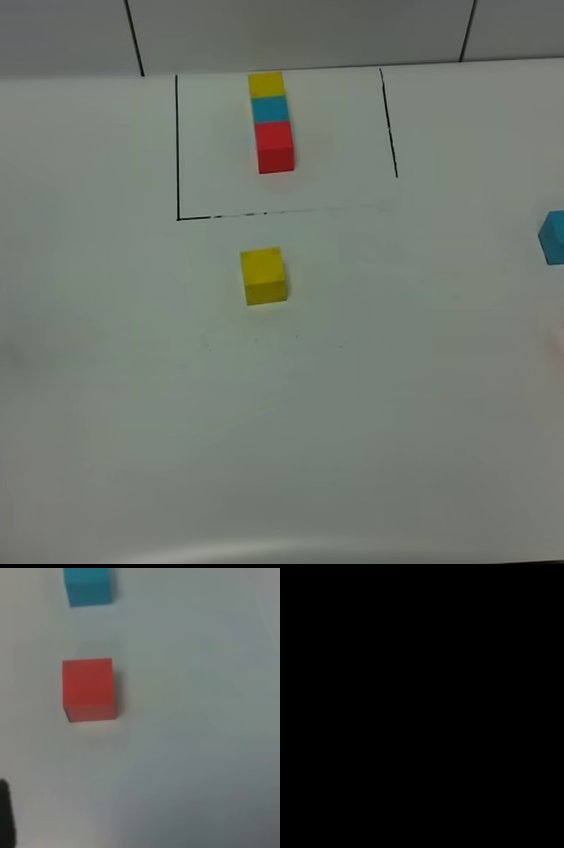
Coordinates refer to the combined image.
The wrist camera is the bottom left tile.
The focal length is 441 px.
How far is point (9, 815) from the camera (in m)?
0.118
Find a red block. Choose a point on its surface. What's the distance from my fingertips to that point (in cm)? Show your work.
Where the fingertips would meet: pixel (168, 802), depth ≈ 12.0 cm
Red block: pixel (89, 689), depth ≈ 33.4 cm
Ahead = object depth - fingertip depth = 33.4 - 12.0 = 21.4 cm
Right of the fingertips ≈ -5.2 cm
Down from the fingertips ≈ -3.0 cm
Distance = sqrt(ahead^2 + right^2 + down^2) = sqrt(21.4^2 + (-5.2)^2 + (-3.0)^2) = 22.2 cm
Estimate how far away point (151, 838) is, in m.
0.329
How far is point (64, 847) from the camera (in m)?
0.325
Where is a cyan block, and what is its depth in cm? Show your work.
Position in the image: (87, 574)
Opposite edges: (64, 577), (110, 573)
Apparent size = sqrt((110 - 64)^2 + (577 - 573)^2) = 46 px
Actual size ≈ 3.9 cm
Depth = focal length * actual size / apparent size = 441 * 3.9 / 46 = 37.4 cm
